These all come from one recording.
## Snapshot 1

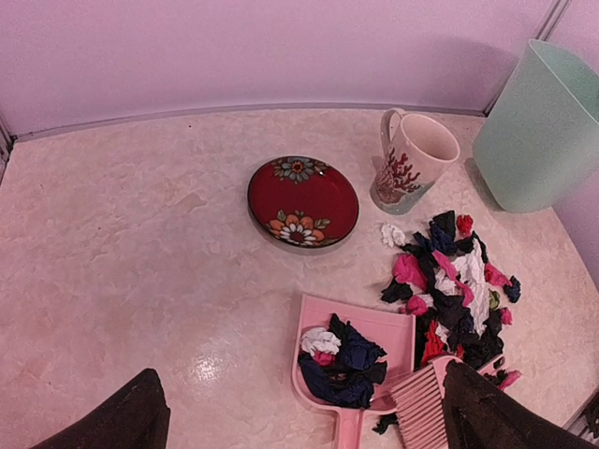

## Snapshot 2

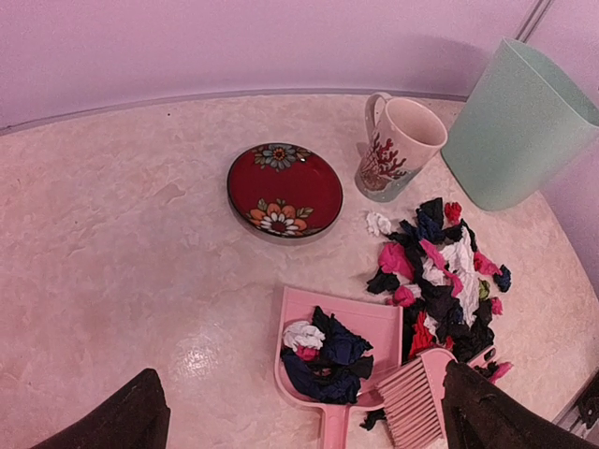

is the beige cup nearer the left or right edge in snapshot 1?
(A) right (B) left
(A)
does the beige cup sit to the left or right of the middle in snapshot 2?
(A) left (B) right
(B)
